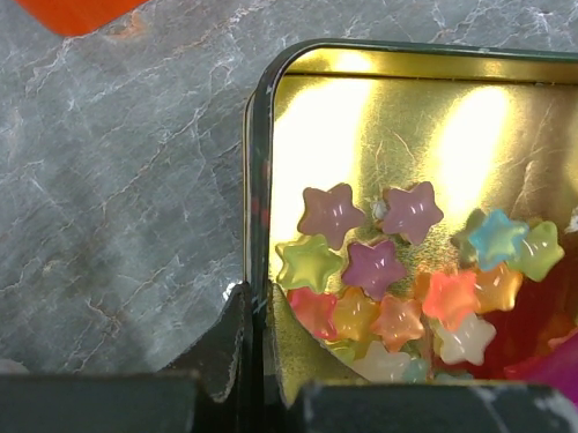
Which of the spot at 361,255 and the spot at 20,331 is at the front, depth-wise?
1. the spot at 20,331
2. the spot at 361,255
2. the spot at 361,255
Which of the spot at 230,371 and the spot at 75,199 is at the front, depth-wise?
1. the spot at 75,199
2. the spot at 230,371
2. the spot at 230,371
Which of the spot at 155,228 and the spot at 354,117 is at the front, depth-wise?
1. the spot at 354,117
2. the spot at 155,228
1. the spot at 354,117
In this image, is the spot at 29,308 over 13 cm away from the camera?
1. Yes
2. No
1. Yes
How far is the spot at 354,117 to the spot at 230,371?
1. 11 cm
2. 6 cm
1. 11 cm
